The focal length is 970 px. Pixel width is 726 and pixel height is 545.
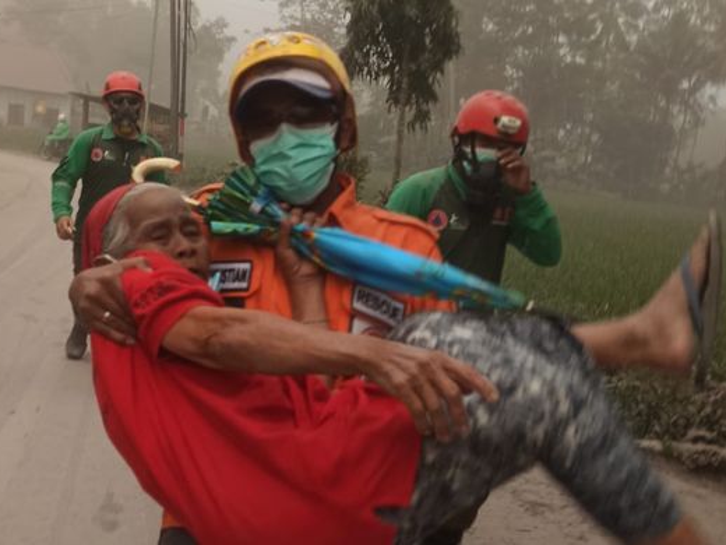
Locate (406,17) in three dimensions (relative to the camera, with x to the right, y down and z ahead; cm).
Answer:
(44, -255, 977)

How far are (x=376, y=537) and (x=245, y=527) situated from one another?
20 centimetres

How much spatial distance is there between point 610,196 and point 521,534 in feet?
148

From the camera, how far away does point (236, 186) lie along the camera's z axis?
201 cm

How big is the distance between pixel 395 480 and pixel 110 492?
3.01 metres

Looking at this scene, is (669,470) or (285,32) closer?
(285,32)

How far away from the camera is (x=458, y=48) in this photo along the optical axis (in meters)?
10.3

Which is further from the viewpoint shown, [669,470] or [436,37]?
[436,37]

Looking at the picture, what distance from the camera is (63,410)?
525 cm

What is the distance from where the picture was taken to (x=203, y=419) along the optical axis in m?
1.49

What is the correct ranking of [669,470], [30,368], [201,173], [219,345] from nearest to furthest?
[219,345], [669,470], [30,368], [201,173]

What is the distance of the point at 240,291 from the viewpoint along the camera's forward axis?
6.45 feet

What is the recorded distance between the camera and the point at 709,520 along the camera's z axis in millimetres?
4421

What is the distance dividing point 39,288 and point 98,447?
14.5 ft

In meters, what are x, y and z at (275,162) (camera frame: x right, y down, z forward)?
(-0.18, -0.23, 2.03)

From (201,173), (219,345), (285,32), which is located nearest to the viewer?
(219,345)

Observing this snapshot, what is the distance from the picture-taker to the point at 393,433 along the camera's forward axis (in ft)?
4.65

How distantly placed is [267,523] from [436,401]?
32 cm

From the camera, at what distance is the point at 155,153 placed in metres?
6.51

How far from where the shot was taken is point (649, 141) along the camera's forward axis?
54370 mm

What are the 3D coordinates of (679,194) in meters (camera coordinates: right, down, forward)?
(17.01, -4.17, 52.70)

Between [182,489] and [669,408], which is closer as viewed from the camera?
[182,489]

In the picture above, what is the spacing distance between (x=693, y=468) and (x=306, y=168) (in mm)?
3663
